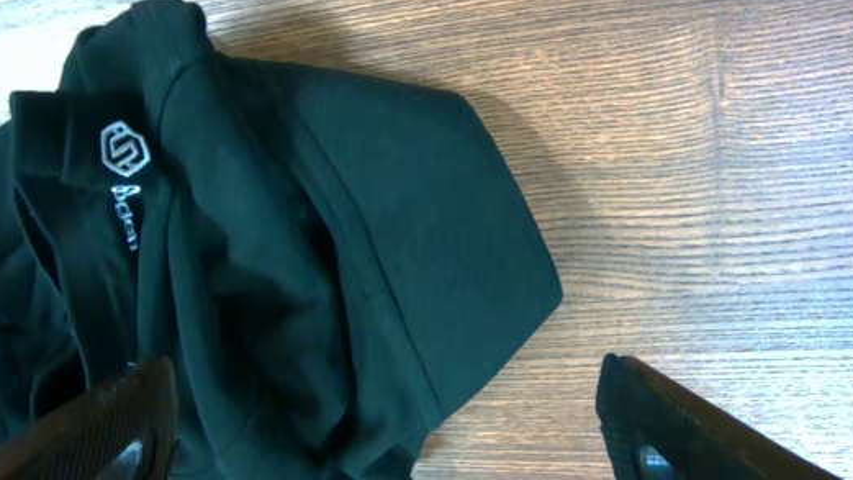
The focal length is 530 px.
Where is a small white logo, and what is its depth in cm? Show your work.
Position in the image: (126, 149)
Opposite edges: (110, 124), (134, 172)
Span in the image = √((134 - 110)² + (172 - 124)²) = 54 px
Actual span ≈ 1.9 cm
Depth = focal length · actual span / span in the image = 530 · 1.9 / 54 = 18.6 cm
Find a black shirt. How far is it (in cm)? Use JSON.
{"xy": [290, 251], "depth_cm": 19.0}
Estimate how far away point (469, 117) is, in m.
0.200
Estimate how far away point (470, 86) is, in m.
0.212
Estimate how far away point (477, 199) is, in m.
0.199
